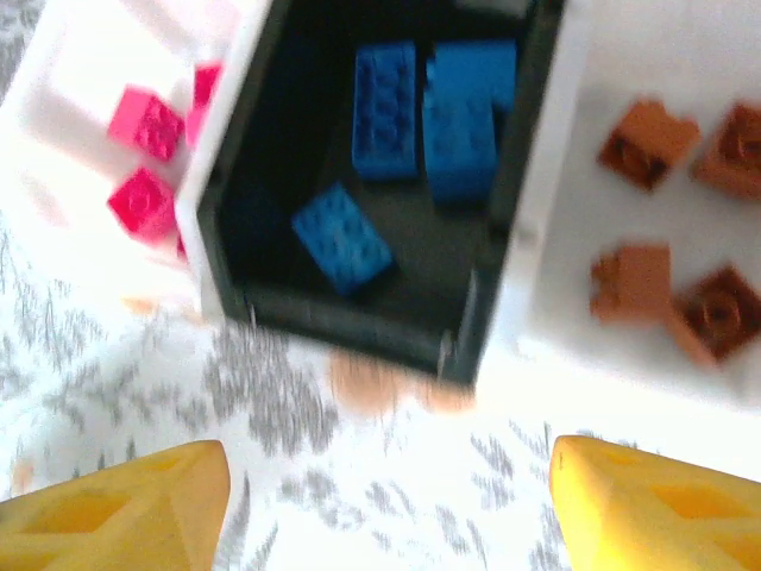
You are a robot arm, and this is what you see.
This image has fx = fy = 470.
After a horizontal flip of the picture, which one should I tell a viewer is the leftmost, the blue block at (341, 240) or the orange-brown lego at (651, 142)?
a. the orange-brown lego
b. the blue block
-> a
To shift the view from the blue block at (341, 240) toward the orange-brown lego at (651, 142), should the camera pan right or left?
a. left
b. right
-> b
